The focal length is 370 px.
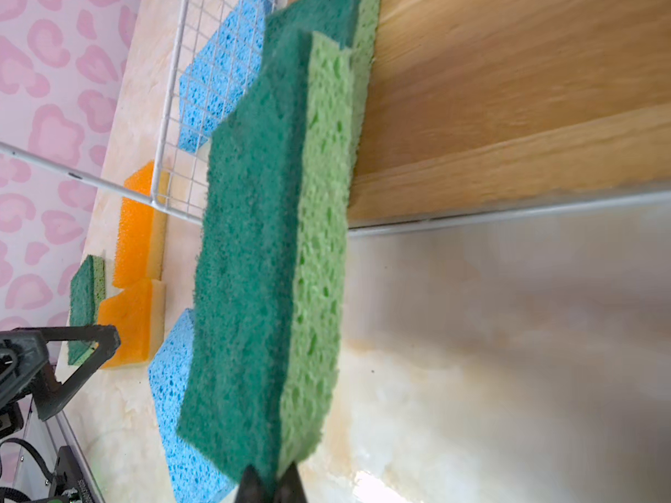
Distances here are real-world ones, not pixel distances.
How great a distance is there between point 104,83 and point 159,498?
1.953 feet

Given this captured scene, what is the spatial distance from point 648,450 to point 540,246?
0.213 ft

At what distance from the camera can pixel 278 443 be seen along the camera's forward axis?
85mm

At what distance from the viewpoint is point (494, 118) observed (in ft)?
0.521

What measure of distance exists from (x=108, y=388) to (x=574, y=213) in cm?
41.7

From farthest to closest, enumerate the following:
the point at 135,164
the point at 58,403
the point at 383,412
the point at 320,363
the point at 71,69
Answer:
the point at 71,69, the point at 135,164, the point at 58,403, the point at 383,412, the point at 320,363

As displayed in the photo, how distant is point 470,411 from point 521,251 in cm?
6.0

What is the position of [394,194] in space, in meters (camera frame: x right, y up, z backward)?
(0.025, 0.024, -0.178)

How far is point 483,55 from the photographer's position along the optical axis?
6.57 inches

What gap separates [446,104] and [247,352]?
0.131 metres

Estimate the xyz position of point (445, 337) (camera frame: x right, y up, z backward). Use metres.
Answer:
(0.044, -0.034, -0.165)

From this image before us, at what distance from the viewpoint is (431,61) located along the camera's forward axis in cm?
18.1

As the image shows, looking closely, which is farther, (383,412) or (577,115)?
(383,412)

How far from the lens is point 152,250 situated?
32.2 cm

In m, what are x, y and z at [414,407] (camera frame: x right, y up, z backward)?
(0.033, -0.063, -0.165)

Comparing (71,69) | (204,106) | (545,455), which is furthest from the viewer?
(71,69)

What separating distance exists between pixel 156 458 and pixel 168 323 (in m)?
0.105

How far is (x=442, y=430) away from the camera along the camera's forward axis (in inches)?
6.16

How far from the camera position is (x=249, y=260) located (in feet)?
0.346

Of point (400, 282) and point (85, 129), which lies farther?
point (85, 129)

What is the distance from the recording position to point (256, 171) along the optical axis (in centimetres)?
10.9

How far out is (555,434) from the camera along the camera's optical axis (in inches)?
5.37

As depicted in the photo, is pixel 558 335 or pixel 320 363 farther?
pixel 558 335
